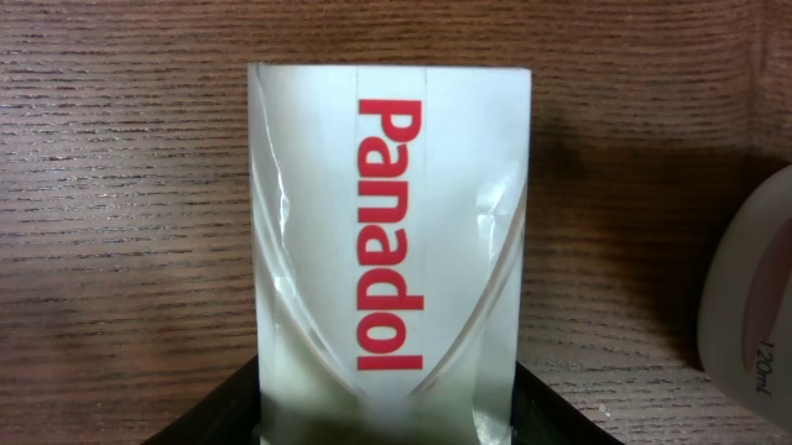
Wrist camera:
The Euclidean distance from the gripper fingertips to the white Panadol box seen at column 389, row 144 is 6 centimeters.
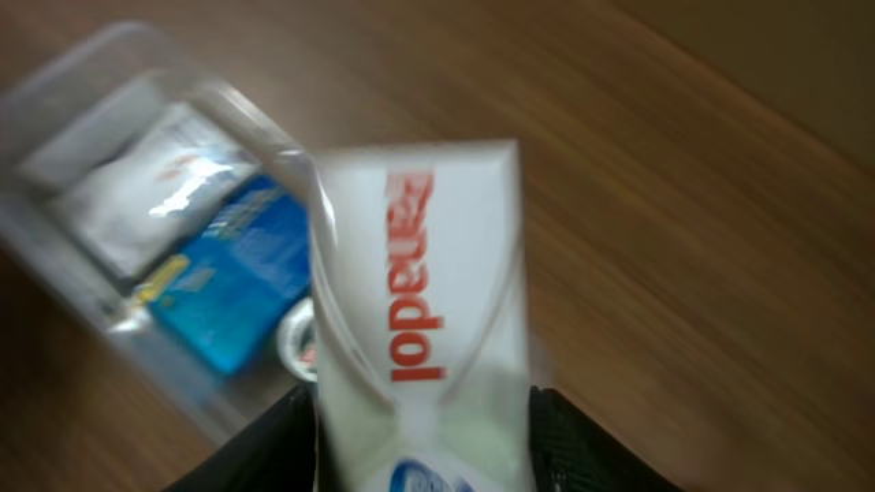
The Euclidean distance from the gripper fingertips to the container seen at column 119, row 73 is 31 centimeters.
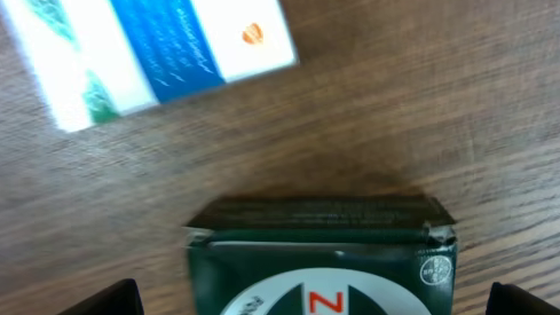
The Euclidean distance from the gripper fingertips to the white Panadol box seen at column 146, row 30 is 7 centimeters.
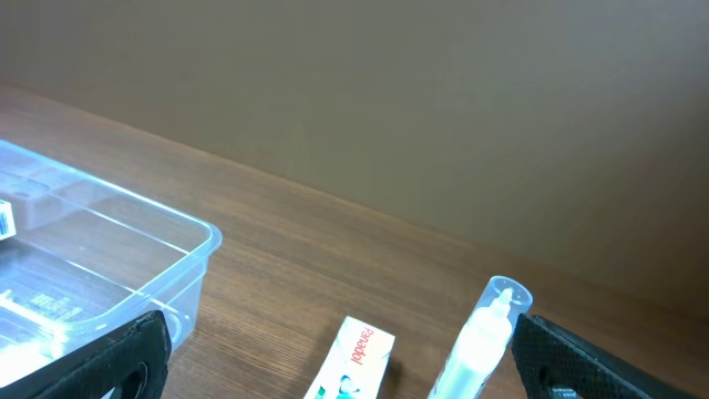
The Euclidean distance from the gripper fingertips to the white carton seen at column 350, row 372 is 22 centimeters.
